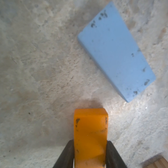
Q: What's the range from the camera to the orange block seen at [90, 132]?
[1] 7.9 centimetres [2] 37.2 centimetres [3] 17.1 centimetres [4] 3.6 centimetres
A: 1
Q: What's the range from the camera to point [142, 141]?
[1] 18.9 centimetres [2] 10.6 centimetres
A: 2
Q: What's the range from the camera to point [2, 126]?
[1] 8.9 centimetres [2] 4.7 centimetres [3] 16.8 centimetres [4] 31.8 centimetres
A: 1
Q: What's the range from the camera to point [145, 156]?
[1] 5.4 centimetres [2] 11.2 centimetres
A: 2
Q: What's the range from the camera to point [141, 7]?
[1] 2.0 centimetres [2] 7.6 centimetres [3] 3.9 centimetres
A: 2
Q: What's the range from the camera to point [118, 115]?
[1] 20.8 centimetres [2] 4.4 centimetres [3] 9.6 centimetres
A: 3
